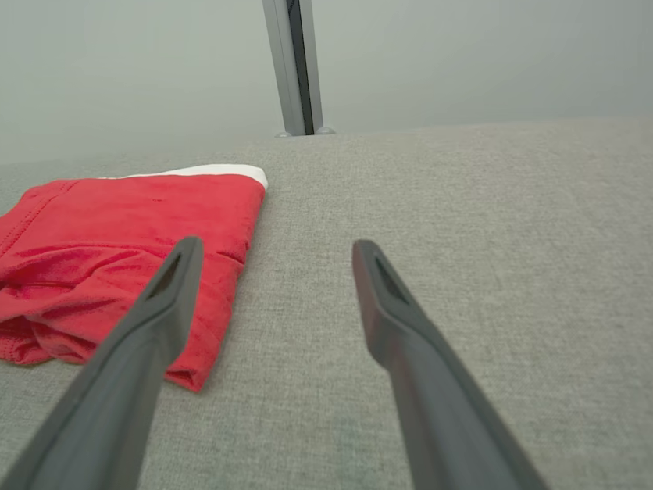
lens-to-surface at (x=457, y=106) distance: 64.7 cm
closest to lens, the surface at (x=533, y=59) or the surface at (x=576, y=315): The surface at (x=576, y=315)
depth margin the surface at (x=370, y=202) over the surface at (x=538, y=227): 3.6 cm
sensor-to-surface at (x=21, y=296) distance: 17.5 cm
